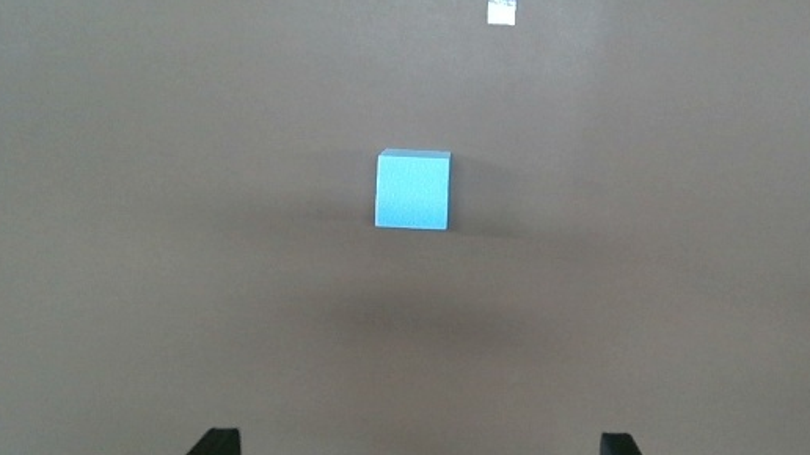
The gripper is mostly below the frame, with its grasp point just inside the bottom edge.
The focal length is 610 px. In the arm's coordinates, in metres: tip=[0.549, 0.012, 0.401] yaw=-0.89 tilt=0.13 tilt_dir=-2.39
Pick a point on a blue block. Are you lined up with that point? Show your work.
Blue block: pixel (413, 190)
Going straight down, the gripper lands at: (445, 194)
Offset right in the picture ≈ -0.027 m
Offset up in the picture ≈ 0.004 m
Picture right, in the arm's axes = (cos(yaw), sin(yaw)) = (cos(-0.89), sin(-0.89)) = (0.629, -0.777)
Picture up, in the arm's axes = (-sin(yaw), cos(yaw)) = (0.777, 0.629)
Move = offset right · picture right + offset up · picture up = -0.027 · (0.629, -0.777) + 0.004 · (0.777, 0.629) = (-0.014, 0.023) m
Goal = tip + move = (0.549, 0.012) + (-0.014, 0.023) = (0.535, 0.035) m
Distance to move = √((-0.014)² + 0.023²) = 0.027 m
Lined up (within 0.02 m)? 0.027 ≥ 0.02, so no
